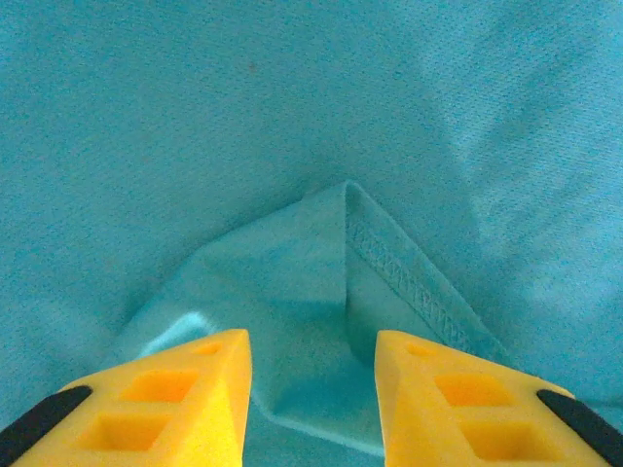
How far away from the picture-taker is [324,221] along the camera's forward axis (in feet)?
0.398

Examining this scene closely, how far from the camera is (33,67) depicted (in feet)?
0.371

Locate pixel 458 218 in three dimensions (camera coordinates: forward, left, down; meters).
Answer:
(0.135, -0.053, -0.005)

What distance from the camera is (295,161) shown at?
0.126 metres

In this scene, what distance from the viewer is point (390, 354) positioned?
80 mm

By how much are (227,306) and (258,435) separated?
0.186 ft

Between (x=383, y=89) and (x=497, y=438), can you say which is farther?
(x=383, y=89)

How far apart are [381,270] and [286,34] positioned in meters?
0.083

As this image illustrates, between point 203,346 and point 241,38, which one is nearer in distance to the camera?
point 203,346

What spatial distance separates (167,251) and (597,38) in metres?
0.160

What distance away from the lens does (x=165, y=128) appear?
120mm

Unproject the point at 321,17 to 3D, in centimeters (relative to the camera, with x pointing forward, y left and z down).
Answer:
(11.7, -0.4, -6.6)

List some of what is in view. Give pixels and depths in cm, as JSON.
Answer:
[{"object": "teal shirt", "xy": [321, 293], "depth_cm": 12.9}]

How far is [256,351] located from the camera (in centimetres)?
12.6

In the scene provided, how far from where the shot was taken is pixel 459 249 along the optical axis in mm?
138

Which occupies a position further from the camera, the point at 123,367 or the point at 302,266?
the point at 302,266

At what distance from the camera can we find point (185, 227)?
0.128 meters

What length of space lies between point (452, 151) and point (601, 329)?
9.7cm
